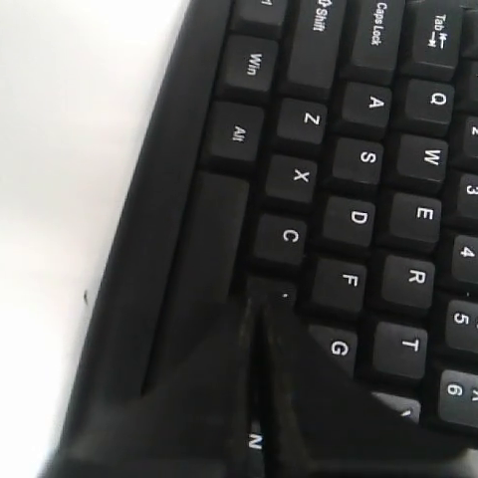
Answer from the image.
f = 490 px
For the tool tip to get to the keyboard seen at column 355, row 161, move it 3.1 centimeters right, 3.7 centimeters up and 4.7 centimeters forward.
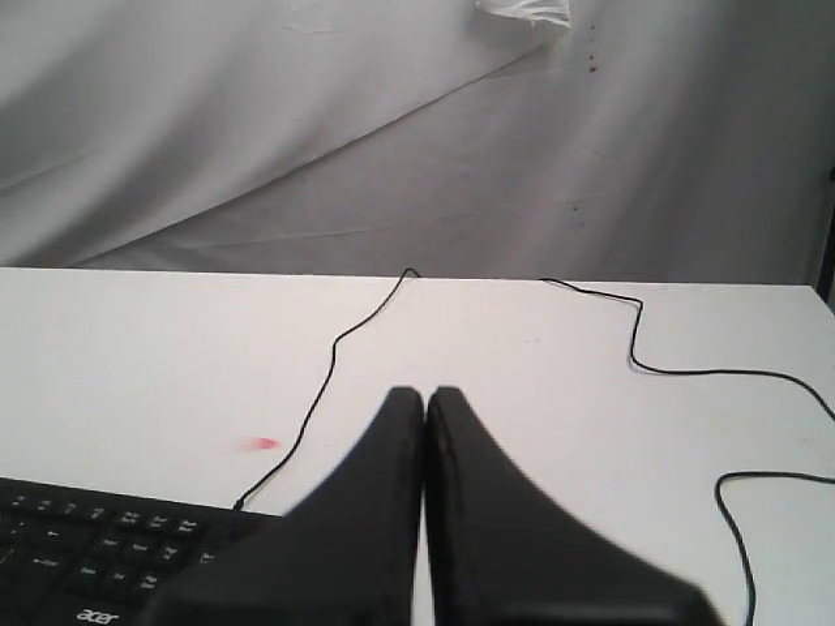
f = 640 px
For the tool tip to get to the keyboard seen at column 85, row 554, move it 18.6 centimeters left, 19.6 centimeters down and 19.2 centimeters forward.
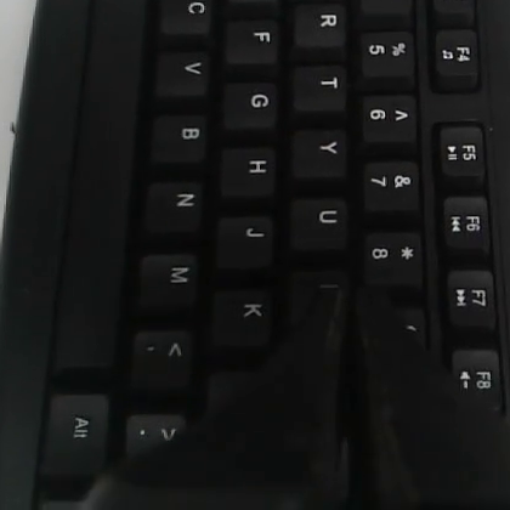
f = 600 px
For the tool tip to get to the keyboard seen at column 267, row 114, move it 2.1 centimeters left, 3.7 centimeters up and 6.1 centimeters forward.
